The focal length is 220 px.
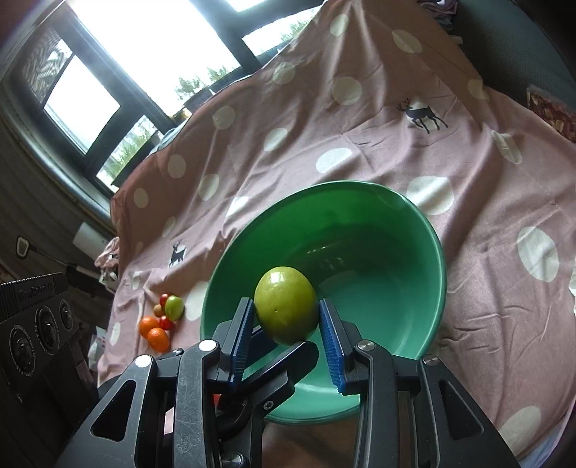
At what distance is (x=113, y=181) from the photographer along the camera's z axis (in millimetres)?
1158

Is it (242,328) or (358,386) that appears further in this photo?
(242,328)

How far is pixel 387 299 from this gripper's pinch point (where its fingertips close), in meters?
0.110

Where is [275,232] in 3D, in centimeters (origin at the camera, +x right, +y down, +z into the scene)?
(-1.3, -1.7, 25.0)

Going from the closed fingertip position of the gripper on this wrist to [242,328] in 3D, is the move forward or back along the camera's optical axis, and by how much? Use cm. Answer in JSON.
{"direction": "back", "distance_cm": 3.5}

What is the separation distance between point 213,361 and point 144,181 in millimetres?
733

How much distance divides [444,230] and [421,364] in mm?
179

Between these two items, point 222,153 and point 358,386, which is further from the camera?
point 222,153

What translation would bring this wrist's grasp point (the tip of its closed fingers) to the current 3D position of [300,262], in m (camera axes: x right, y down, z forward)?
(0.014, -0.018, 0.133)

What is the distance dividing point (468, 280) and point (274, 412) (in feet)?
0.655

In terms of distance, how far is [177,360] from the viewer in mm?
73

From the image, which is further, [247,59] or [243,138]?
[247,59]

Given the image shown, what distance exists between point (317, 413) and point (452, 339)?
0.128 m

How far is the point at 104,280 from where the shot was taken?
2.323 feet

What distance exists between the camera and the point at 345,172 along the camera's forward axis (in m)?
0.318

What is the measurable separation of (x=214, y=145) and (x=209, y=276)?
0.362 metres

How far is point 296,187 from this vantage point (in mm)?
370

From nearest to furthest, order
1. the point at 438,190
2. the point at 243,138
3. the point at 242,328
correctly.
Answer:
the point at 242,328
the point at 438,190
the point at 243,138

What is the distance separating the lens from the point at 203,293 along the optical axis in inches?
13.78

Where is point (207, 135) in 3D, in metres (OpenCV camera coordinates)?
(-0.220, -0.306, 0.527)

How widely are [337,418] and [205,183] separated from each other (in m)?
0.561

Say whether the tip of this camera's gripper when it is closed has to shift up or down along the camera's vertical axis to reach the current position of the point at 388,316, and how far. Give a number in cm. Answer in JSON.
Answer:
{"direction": "down", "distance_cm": 2.6}

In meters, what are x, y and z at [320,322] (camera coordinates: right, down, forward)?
(0.017, 0.039, 0.110)

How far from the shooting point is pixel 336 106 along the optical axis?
399 millimetres

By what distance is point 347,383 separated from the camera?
0.214 feet

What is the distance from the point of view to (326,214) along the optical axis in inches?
9.41

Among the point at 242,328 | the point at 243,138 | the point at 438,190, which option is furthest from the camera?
the point at 243,138
